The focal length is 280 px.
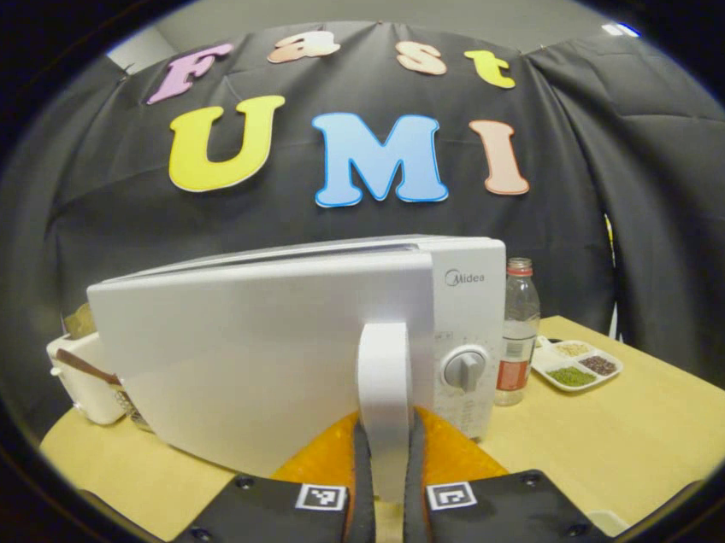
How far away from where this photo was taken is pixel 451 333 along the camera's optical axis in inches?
8.41

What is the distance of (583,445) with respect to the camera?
0.186m

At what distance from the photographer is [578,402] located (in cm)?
27.3

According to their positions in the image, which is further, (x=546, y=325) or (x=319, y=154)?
(x=319, y=154)

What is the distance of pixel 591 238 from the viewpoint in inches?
27.15

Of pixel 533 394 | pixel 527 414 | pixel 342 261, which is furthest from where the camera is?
pixel 533 394

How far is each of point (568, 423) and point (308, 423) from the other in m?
0.358

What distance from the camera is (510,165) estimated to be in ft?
2.379

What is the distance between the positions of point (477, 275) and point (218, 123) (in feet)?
2.656

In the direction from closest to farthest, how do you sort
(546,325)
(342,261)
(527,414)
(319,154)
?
(342,261) → (527,414) → (546,325) → (319,154)

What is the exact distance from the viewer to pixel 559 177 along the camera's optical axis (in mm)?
716

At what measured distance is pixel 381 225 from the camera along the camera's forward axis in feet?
2.249

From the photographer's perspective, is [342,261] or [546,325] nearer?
[342,261]

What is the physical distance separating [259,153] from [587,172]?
42.59 inches

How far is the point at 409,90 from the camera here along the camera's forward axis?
0.690 metres

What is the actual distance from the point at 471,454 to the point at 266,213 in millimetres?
671

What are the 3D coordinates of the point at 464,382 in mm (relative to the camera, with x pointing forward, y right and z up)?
(218, 92, -114)

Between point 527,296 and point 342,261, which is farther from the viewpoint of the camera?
point 527,296

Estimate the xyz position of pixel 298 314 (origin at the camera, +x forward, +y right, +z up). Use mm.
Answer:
(124, -30, -23)

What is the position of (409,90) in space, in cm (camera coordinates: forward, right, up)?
(69.0, 13.5, 67.3)

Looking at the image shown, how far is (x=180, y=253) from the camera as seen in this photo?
1.908ft

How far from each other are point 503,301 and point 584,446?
26.8 cm

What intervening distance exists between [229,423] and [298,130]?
75.1 centimetres
